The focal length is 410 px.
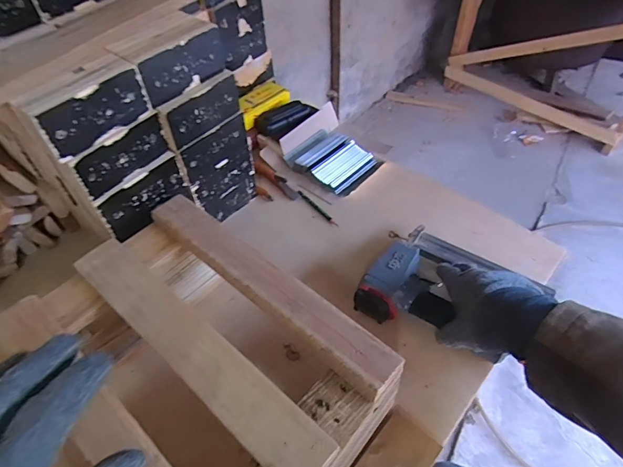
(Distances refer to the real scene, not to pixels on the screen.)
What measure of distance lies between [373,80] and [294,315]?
1601mm

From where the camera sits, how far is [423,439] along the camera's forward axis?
0.46 m

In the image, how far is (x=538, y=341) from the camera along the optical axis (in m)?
0.38

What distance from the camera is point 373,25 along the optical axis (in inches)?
62.98

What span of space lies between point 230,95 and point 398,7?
4.513 ft

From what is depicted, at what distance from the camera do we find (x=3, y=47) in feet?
1.58

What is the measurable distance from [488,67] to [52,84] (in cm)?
198.0

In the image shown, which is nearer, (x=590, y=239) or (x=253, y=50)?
(x=253, y=50)

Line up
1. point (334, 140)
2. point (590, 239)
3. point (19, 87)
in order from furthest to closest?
1. point (590, 239)
2. point (334, 140)
3. point (19, 87)

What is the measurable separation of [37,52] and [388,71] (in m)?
1.62

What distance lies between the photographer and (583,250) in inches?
54.54

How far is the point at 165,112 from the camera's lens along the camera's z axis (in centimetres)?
49.2

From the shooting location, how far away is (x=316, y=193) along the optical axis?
2.373ft

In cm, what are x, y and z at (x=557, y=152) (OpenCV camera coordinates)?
(96.6, -31.7, 161.5)

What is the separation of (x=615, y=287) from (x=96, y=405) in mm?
1495

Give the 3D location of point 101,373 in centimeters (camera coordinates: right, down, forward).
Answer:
(-12.4, 8.3, 24.2)

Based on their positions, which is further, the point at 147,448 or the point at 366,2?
the point at 366,2

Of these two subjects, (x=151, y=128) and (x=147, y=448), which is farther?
(x=151, y=128)

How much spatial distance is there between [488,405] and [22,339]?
1.05 metres

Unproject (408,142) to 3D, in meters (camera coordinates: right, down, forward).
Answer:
(0.415, -0.386, 1.751)

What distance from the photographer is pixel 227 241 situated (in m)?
0.49

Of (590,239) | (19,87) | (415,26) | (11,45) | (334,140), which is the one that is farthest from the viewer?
(415,26)

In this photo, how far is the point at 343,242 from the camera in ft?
2.19
